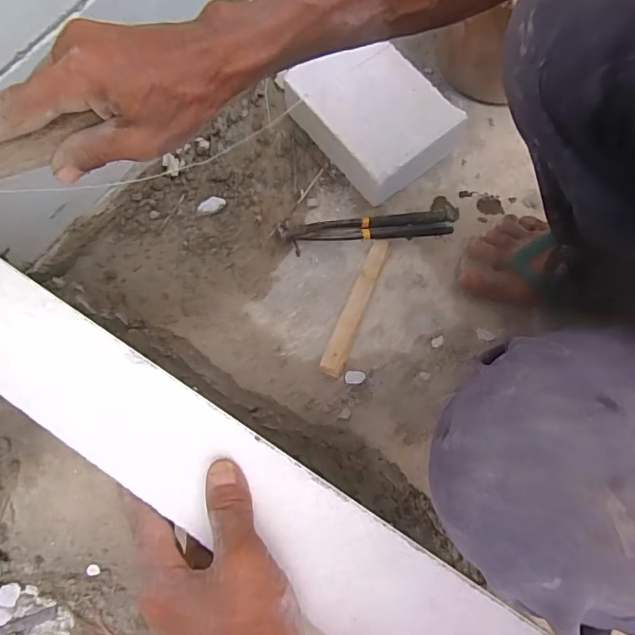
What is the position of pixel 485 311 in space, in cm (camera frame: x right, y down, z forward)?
(20.9, -0.8, 59.8)

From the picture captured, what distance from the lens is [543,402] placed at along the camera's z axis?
0.593 feet

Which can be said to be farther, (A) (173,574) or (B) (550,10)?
(A) (173,574)

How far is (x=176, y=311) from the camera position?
0.598 m

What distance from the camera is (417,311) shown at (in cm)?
59.0

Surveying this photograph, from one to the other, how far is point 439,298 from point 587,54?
38.8cm

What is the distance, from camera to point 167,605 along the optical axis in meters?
0.261

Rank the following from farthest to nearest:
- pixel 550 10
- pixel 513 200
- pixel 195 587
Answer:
pixel 513 200
pixel 195 587
pixel 550 10

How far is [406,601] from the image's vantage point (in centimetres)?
30.0

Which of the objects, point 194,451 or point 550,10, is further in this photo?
point 194,451

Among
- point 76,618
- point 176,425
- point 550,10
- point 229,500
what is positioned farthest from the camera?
point 76,618

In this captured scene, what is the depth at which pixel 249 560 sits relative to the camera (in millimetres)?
265

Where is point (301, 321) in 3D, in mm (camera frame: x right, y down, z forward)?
(-20, 5, 588)

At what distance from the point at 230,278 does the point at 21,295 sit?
27.8cm

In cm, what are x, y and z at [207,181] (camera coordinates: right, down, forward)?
(-14.7, -18.2, 64.2)

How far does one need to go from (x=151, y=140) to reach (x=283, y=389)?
33.1cm

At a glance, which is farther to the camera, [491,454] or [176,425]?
[176,425]

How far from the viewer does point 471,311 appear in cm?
59.6

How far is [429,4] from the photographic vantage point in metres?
0.318

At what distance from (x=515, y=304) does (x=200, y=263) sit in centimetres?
40.1

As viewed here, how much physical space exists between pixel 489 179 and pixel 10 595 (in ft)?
2.430

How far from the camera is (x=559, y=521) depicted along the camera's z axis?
0.562 feet

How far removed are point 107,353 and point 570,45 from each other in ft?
1.087
